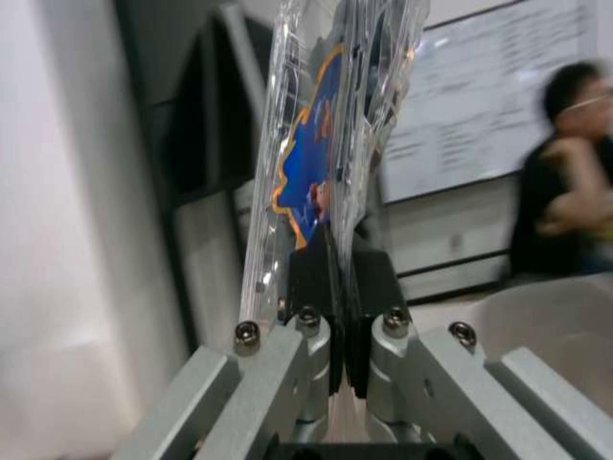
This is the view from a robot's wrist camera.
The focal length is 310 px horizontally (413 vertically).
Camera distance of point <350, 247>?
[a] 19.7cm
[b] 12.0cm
[b]
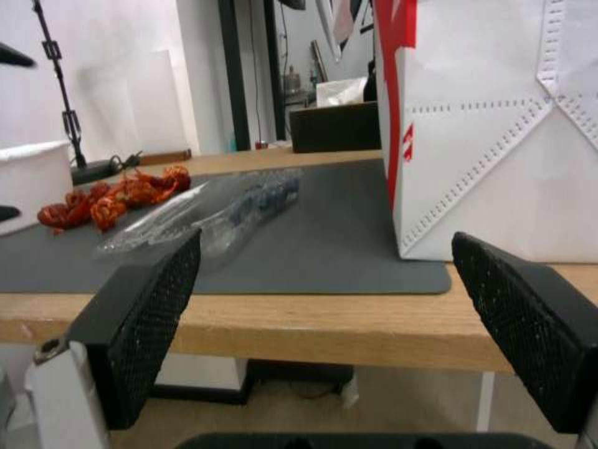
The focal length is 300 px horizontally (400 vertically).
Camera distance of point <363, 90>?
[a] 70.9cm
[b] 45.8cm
[a]
